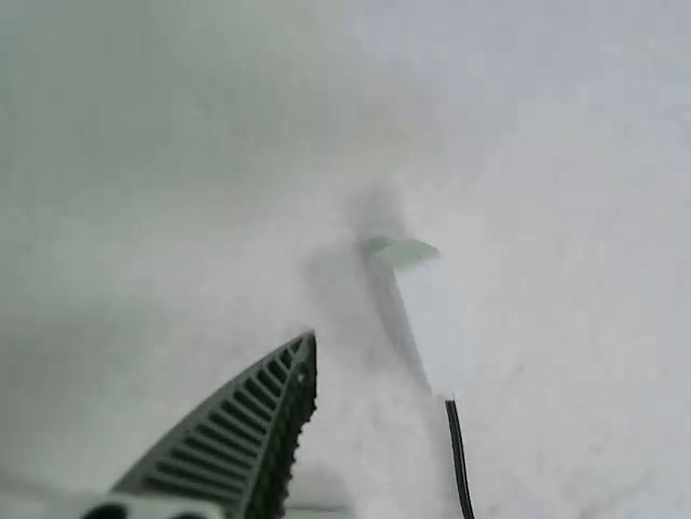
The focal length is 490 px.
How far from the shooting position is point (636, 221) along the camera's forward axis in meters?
0.172

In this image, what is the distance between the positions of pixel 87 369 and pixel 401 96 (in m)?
0.136

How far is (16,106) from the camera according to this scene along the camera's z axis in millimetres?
150

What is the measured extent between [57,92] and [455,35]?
0.409 feet

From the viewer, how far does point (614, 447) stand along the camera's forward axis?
0.186 metres

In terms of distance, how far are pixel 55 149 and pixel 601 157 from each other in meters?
0.177

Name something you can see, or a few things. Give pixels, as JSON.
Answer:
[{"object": "white plug", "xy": [432, 318]}]

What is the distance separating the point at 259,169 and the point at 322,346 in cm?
6.4

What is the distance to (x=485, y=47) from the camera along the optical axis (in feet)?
0.517

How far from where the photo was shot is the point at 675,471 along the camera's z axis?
18.6cm

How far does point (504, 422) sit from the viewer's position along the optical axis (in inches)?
6.96

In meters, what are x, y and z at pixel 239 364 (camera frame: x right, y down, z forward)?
(-0.032, 0.038, 0.168)

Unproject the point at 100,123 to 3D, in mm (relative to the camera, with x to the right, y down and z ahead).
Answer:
(-72, -40, 152)

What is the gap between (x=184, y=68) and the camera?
5.95 inches

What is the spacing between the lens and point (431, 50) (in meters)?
0.157
